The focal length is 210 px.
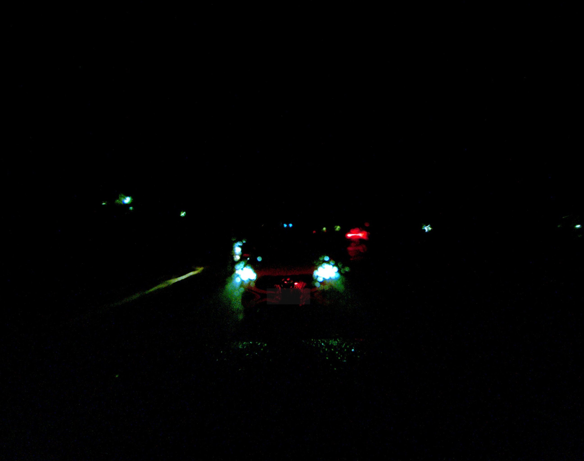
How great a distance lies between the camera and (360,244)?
2209 cm

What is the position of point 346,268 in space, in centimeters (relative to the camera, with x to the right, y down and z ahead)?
(226, 153, 872)

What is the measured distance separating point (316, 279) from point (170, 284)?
543 cm

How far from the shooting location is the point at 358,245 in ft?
62.4

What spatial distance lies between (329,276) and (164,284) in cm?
549

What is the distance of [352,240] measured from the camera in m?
19.3

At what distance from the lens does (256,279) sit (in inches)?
135

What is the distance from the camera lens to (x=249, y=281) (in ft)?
11.3

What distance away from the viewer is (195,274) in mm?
8110

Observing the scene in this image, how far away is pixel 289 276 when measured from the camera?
3.40 m

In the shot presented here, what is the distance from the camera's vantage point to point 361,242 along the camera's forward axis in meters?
19.0

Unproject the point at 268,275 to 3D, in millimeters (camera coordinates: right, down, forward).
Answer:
(-412, 727, 3466)

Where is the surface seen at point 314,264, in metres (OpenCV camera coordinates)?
(0.40, 0.59, 3.90)

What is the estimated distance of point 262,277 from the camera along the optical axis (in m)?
3.43
